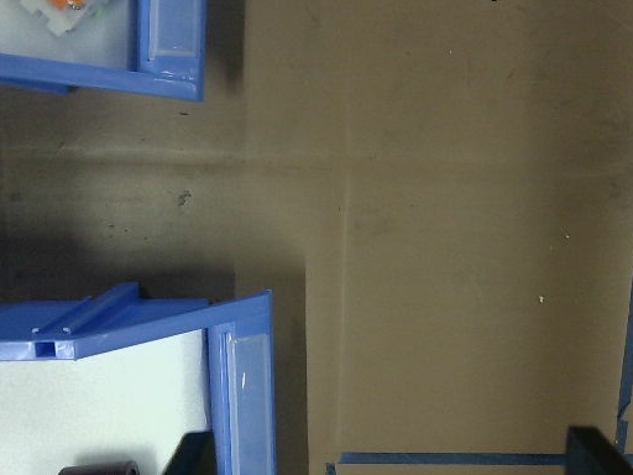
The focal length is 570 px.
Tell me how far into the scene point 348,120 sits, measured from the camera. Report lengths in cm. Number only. 41.9
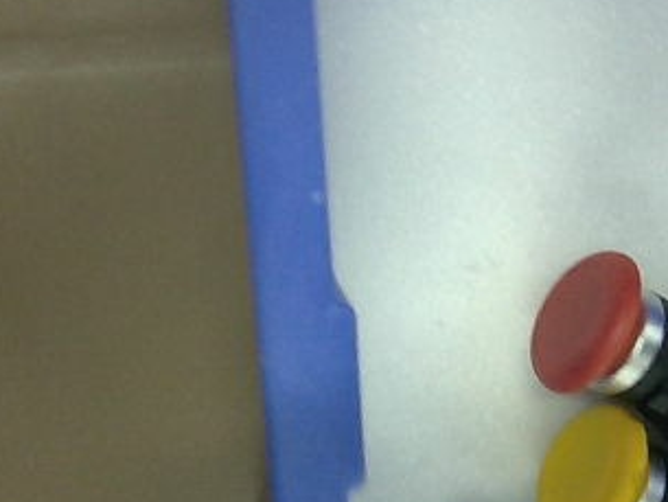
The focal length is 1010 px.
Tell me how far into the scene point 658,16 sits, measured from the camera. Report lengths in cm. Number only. 25.5
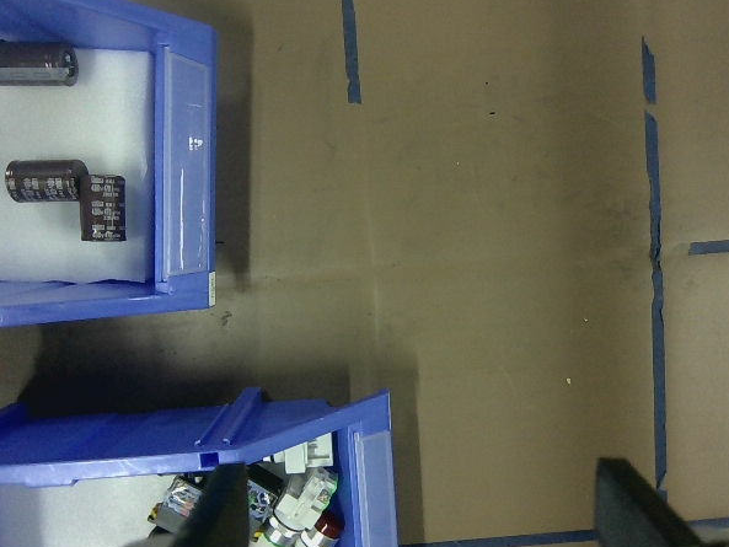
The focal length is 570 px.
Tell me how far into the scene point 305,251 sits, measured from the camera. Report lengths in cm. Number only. 45.4
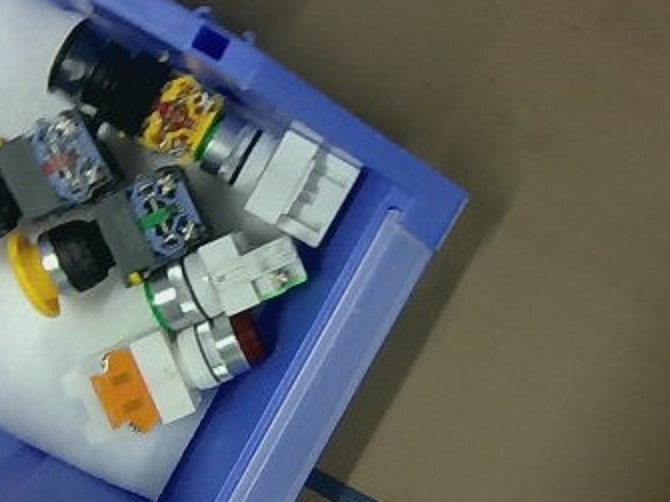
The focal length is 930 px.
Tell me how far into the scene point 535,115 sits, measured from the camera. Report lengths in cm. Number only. 42.3
